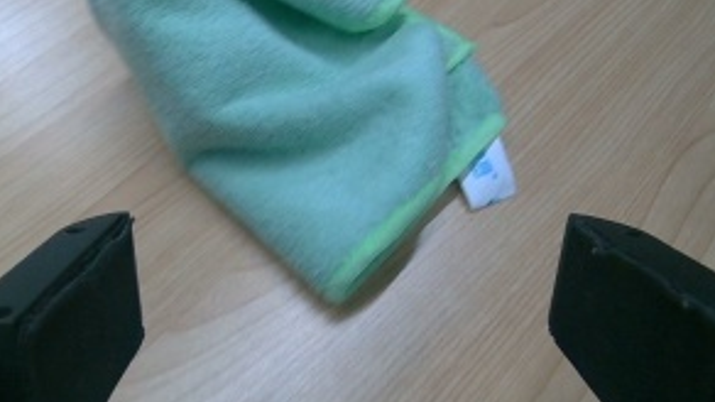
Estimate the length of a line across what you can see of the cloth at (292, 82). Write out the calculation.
Real size ≈ 11.0 cm
Edges: (177, 156), (410, 7)
Size in the image = √((410 - 177)² + (156 - 7)²) = 277 px
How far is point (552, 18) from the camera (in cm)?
25.1
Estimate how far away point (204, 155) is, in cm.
19.3
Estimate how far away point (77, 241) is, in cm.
8.8
